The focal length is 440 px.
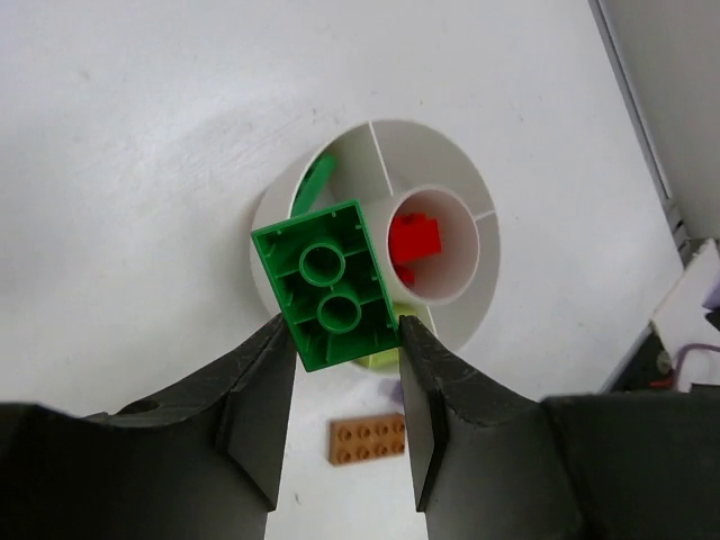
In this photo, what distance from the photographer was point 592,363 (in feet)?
1.612

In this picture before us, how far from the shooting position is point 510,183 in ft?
1.395

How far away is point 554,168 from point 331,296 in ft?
1.322

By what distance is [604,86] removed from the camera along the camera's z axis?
0.502m

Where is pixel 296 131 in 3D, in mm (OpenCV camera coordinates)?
(-48, -104, 316)

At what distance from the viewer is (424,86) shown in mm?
374

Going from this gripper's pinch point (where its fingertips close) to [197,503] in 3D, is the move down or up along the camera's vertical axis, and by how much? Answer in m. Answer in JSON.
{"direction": "down", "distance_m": 0.018}

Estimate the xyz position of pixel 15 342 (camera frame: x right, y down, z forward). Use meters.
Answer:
(-0.189, 0.036, 0.236)

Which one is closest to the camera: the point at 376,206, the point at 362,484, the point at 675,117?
the point at 376,206

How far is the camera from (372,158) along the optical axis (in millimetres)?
242

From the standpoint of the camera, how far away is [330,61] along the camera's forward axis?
0.329 meters

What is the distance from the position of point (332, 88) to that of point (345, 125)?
2.9 centimetres

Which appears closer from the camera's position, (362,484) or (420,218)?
(420,218)

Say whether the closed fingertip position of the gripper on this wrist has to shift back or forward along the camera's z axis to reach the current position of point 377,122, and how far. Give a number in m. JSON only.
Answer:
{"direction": "forward", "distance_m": 0.091}

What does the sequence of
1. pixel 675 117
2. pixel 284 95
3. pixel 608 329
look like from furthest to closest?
pixel 675 117 → pixel 608 329 → pixel 284 95

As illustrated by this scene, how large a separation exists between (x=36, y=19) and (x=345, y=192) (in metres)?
0.194

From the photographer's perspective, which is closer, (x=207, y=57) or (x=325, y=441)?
(x=207, y=57)

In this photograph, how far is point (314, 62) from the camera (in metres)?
0.323

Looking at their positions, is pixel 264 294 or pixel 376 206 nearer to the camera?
pixel 376 206

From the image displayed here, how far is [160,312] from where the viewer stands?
272 mm

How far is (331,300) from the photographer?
14.8cm

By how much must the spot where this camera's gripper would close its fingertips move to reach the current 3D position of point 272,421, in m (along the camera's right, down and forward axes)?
(-0.017, 0.020, -0.040)

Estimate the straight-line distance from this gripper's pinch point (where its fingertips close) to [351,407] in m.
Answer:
0.208

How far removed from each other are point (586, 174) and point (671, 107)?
19.6 centimetres

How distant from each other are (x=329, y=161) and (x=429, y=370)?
184mm

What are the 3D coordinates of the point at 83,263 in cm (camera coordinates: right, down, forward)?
(-16.1, -0.7, 25.2)

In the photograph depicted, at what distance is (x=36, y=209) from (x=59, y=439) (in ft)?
0.844
